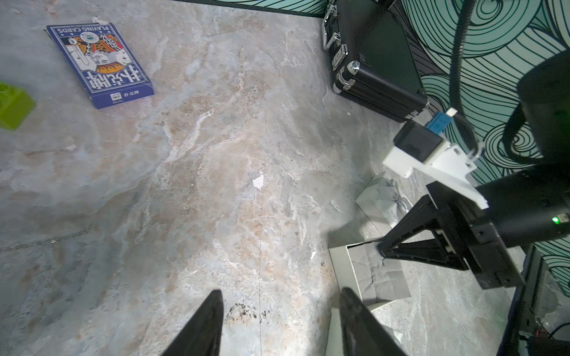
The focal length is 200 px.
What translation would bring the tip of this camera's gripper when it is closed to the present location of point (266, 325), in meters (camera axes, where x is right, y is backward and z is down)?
(-0.015, -0.111, 0.088)

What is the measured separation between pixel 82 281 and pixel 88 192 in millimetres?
74

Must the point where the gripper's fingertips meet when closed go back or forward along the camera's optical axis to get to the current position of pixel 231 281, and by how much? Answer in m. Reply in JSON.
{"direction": "forward", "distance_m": 0.113}

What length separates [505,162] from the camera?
20.08 inches

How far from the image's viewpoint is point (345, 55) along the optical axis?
1.203 ft

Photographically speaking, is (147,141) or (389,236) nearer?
(147,141)

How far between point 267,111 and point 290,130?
45 mm

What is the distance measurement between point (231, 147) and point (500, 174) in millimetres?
693

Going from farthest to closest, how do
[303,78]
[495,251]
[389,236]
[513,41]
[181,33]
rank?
[513,41] → [303,78] → [181,33] → [389,236] → [495,251]

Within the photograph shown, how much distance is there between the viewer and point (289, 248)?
24.6 centimetres

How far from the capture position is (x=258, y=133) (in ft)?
0.952

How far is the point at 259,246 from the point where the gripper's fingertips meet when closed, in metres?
0.141

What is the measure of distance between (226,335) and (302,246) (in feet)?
0.385

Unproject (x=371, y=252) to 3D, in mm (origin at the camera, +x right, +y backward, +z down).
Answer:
(121, -267, 89)

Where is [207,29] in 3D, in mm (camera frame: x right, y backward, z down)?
(-119, -323, -231)

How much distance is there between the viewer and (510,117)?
1.576 ft

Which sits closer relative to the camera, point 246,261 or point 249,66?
point 246,261

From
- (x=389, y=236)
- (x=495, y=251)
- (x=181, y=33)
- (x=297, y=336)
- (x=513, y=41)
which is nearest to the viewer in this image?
(x=495, y=251)

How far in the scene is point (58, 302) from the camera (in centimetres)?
15.5

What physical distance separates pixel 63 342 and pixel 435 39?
2.777 feet

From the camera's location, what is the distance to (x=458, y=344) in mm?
299

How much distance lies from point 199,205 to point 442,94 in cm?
69.5

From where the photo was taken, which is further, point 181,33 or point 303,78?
point 303,78

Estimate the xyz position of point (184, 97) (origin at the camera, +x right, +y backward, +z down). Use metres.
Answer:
(-0.127, -0.262, -0.104)

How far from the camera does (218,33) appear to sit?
0.329 m

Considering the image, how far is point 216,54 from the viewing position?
0.312 metres

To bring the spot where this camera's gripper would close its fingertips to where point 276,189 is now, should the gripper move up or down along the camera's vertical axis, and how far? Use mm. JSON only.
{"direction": "up", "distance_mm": 41}
